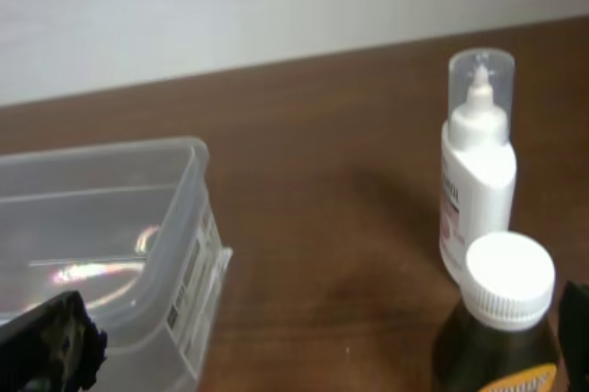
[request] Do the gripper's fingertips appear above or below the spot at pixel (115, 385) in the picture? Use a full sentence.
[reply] In the picture, the gripper's fingertips are above the spot at pixel (115, 385).
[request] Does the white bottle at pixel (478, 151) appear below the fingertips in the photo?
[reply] No.
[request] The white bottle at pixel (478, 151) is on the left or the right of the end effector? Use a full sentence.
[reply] In this image, the white bottle at pixel (478, 151) sits on the gripper's right.
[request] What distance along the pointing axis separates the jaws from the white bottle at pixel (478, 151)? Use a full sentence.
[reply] The white bottle at pixel (478, 151) lies ahead of the gripper tips, along the gripper axis, by 132 millimeters.
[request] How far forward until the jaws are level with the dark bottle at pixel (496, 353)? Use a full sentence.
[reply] The dark bottle at pixel (496, 353) lies ahead of the gripper tips, along the gripper axis, by 45 millimeters.
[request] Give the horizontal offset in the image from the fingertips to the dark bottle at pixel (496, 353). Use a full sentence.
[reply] To line the gripper up with the dark bottle at pixel (496, 353), it needs to move 68 millimeters to the right.
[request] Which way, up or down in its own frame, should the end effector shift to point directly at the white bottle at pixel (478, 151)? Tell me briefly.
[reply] It's down in the gripper's frame.
